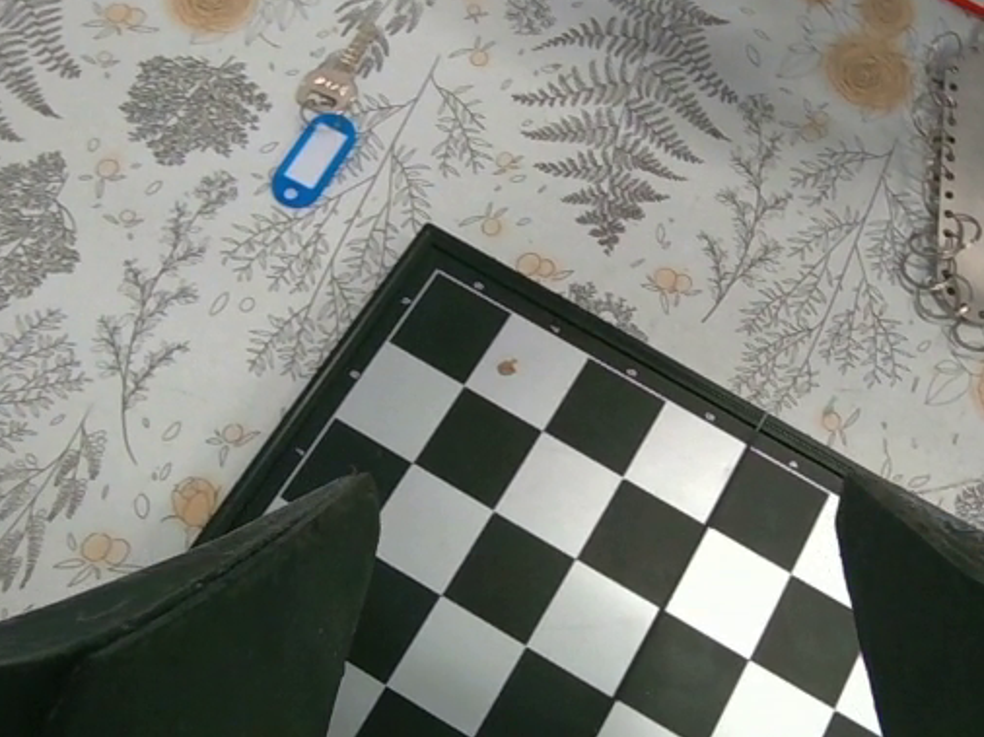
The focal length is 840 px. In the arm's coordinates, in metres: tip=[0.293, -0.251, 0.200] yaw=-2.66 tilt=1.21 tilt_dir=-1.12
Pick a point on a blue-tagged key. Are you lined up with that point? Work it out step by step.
Blue-tagged key: pixel (310, 168)
Where the gripper would land if lowered vertically: (571, 590)
Error right in the image ≈ -0.118 m
Error up in the image ≈ 0.179 m
Image right, in the arm's axes = (cos(yaw), sin(yaw)) = (cos(-2.66), sin(-2.66)) = (-0.886, -0.463)
Image up, in the arm's axes = (-sin(yaw), cos(yaw)) = (0.463, -0.886)
Move = error right · image right + error up · image up = -0.118 · (-0.886, -0.463) + 0.179 · (0.463, -0.886) = (0.187, -0.104) m
Target = tip + move = (0.293, -0.251) + (0.187, -0.104) = (0.480, -0.355) m
Distance to move = √(0.187² + (-0.104)²) = 0.214 m
Lined up (within 0.02 m)? 0.214 ≥ 0.02, so no
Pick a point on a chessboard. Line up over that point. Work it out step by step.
Chessboard: pixel (601, 695)
Where the gripper would land if lowered vertically: (571, 590)
Error right in the image ≈ 0.011 m
Error up in the image ≈ -0.036 m
Image right, in the arm's axes = (cos(yaw), sin(yaw)) = (cos(-2.66), sin(-2.66)) = (-0.886, -0.463)
Image up, in the arm's axes = (-sin(yaw), cos(yaw)) = (0.463, -0.886)
Move = error right · image right + error up · image up = 0.011 · (-0.886, -0.463) + (-0.036) · (0.463, -0.886) = (-0.026, 0.027) m
Target = tip + move = (0.293, -0.251) + (-0.026, 0.027) = (0.267, -0.224) m
Distance to move = √((-0.026)² + 0.027²) = 0.037 m
Lined up already (within 0.02 m)? 0.037 ≥ 0.02, so no
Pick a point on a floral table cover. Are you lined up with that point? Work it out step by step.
Floral table cover: pixel (648, 111)
Where the gripper would land if lowered vertically: (571, 590)
Error right in the image ≈ 0.031 m
Error up in the image ≈ 0.221 m
Image right, in the arm's axes = (cos(yaw), sin(yaw)) = (cos(-2.66), sin(-2.66)) = (-0.886, -0.463)
Image up, in the arm's axes = (-sin(yaw), cos(yaw)) = (0.463, -0.886)
Move = error right · image right + error up · image up = 0.031 · (-0.886, -0.463) + 0.221 · (0.463, -0.886) = (0.075, -0.210) m
Target = tip + move = (0.293, -0.251) + (0.075, -0.210) = (0.368, -0.461) m
Distance to move = √(0.075² + (-0.210)²) = 0.223 m
Lined up (within 0.02 m)? 0.223 ≥ 0.02, so no
